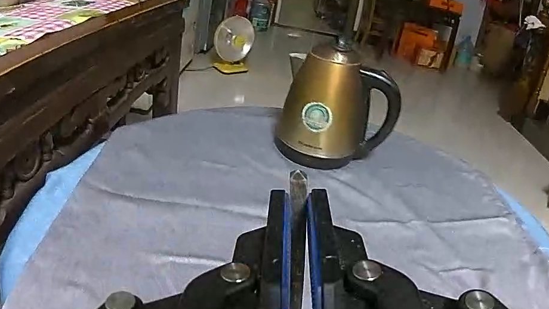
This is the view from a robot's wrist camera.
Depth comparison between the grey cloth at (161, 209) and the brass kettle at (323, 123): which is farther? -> The brass kettle.
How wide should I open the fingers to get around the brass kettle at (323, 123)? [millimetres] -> 204mm.
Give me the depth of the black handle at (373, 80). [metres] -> 0.631m.
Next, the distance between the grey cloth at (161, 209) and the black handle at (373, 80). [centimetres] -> 40.7cm.
